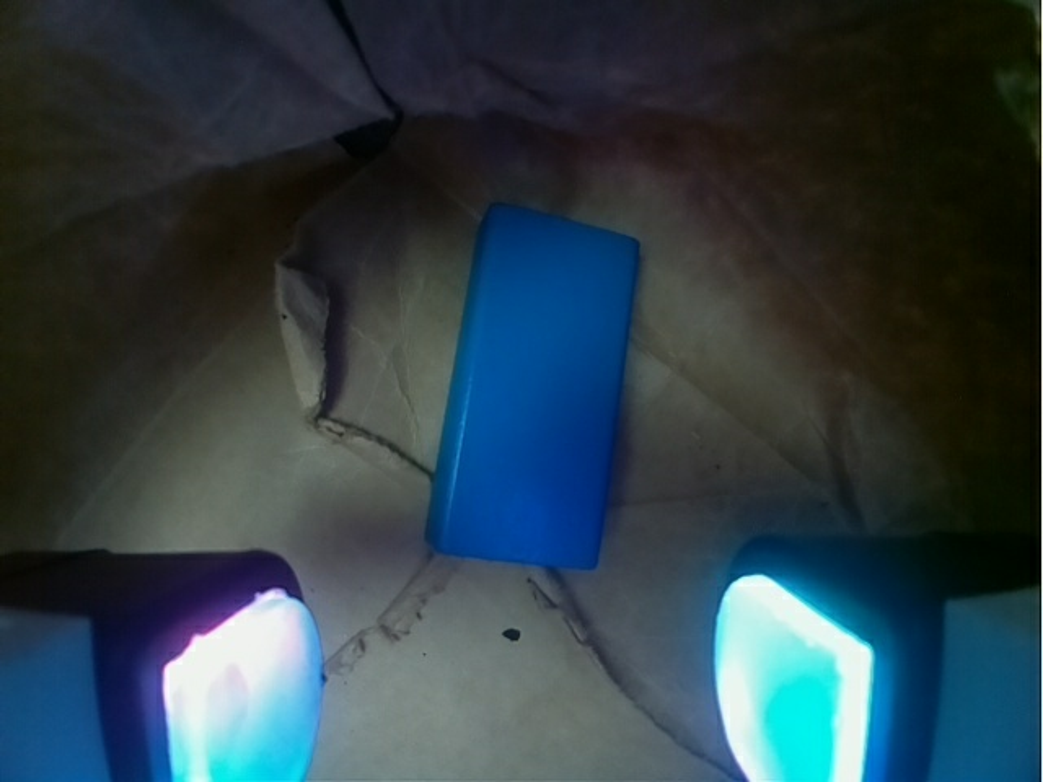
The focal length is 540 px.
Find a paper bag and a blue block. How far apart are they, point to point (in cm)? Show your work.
Paper bag: pixel (783, 196), depth ≈ 11.5 cm
Blue block: pixel (535, 385), depth ≈ 9.3 cm
Gap in the image plane ≈ 7.1 cm
Depth gap = 11.5 − 9.3 = 2.2 cm
Distance = √(gap in the image plane² + depth gap²) = √(7.1² + 2.2²) = 7.4 cm
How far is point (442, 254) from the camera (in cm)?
11.1
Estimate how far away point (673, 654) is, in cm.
10.8
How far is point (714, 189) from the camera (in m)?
0.115
